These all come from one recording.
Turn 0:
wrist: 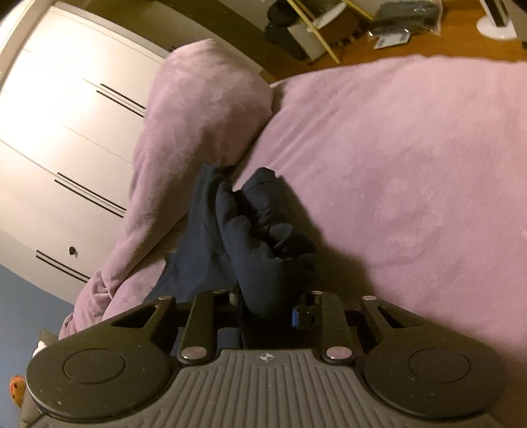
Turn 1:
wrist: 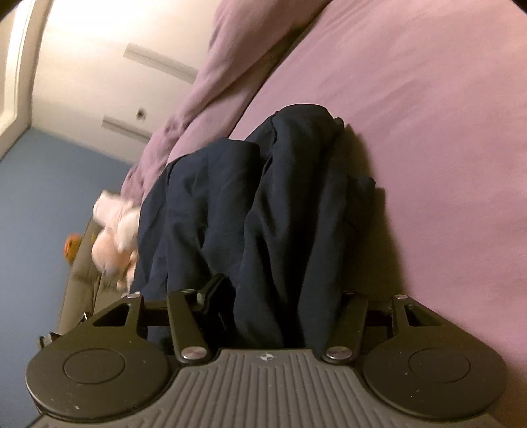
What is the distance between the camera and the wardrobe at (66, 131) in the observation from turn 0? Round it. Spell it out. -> one hundred thirty-five centimetres
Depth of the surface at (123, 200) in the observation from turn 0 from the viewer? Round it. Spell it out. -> one hundred seventy-four centimetres
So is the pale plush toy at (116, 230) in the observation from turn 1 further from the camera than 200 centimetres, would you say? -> nope
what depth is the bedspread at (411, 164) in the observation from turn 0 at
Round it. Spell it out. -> sixteen centimetres
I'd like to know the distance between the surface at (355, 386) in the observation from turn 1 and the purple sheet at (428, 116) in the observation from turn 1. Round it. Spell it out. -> eighteen centimetres
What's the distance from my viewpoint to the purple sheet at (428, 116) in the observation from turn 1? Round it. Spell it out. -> fourteen centimetres
